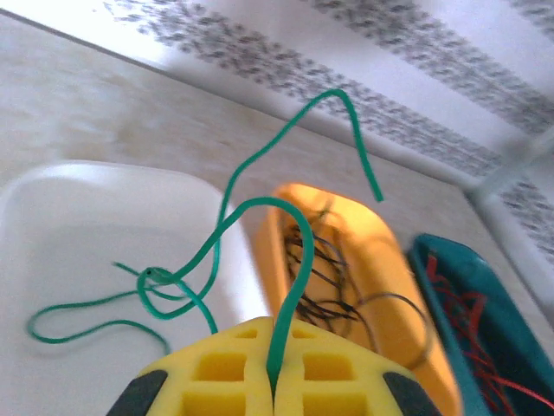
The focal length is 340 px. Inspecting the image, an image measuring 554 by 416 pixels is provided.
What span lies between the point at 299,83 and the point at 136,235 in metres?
0.38

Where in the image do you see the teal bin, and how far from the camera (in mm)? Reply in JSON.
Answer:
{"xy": [433, 261], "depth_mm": 387}

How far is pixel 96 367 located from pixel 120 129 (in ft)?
0.83

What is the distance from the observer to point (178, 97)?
1.548 feet

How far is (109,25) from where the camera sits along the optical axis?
44.6 centimetres

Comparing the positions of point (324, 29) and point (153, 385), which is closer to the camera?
point (153, 385)

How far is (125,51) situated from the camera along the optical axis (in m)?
0.47

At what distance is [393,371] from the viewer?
6.5cm

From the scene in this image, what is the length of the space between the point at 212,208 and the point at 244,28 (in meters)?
0.31

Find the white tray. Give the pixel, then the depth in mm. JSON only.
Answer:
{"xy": [52, 185], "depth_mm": 236}

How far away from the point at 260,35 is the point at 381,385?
0.51 m

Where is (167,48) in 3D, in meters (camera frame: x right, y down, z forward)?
(-0.147, -0.230, 0.478)

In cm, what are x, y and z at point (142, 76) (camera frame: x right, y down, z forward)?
(-17.5, -18.2, 46.1)

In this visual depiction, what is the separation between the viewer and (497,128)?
685 mm

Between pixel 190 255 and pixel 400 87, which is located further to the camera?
pixel 400 87

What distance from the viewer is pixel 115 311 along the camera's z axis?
0.25 meters

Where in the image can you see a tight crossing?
(157, 279)

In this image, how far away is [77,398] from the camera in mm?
211

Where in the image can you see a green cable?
(227, 195)

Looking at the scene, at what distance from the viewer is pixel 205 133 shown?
1.480ft

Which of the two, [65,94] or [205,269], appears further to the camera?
[65,94]
